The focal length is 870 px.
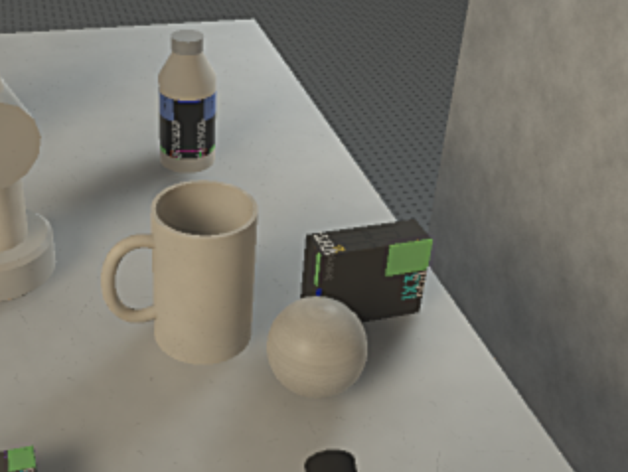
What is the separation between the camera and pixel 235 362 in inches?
24.12

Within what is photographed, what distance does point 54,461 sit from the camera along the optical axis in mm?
527

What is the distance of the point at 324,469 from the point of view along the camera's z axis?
0.36 metres

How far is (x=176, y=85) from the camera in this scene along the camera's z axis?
30.28 inches

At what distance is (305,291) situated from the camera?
649 millimetres

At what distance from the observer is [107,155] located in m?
0.84

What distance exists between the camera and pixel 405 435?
0.57 metres

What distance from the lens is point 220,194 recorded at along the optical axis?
1.992 feet

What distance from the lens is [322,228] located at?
761 millimetres

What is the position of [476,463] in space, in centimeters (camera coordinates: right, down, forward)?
(10.0, 14.1, 55.9)
